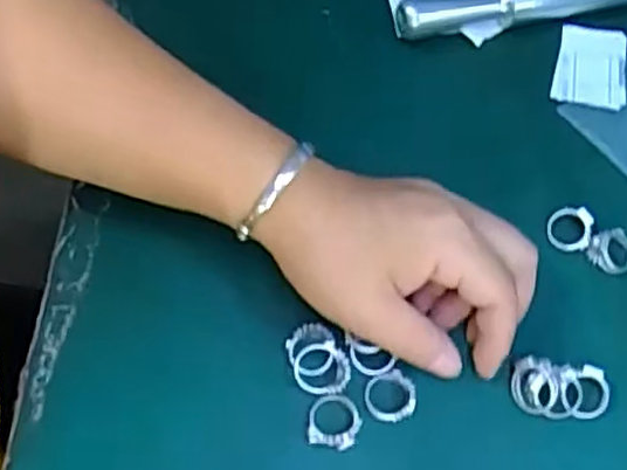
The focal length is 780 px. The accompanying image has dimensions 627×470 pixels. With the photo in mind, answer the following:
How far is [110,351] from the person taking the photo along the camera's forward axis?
0.349 meters

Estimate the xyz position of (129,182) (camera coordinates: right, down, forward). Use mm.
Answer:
(-80, -23, 341)

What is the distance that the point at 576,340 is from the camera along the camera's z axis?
363 millimetres

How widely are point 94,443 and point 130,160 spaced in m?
0.121

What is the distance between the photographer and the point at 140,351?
34.9 centimetres

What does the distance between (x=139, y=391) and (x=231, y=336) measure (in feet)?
0.151

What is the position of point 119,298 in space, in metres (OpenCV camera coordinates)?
(-0.088, 0.029, 0.358)

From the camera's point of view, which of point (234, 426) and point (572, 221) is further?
point (572, 221)

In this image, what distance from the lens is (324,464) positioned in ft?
1.090

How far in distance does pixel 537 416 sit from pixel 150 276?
0.186 metres

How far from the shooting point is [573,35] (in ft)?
1.421

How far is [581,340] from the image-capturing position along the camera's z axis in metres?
0.361

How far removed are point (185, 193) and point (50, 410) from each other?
10.9 centimetres

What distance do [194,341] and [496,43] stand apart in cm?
23.5

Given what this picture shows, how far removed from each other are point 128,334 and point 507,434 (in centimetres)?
17.5

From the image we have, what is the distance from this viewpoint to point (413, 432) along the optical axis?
0.339m

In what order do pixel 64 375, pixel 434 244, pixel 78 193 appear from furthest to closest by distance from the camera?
pixel 78 193 > pixel 64 375 > pixel 434 244

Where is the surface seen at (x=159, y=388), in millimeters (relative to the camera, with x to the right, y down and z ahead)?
(-68, 68, 344)

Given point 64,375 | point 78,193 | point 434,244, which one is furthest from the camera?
point 78,193

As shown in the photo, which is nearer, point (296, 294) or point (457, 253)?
point (457, 253)

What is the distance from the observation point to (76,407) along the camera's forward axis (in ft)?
1.108

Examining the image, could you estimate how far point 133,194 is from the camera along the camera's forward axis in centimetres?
35.0
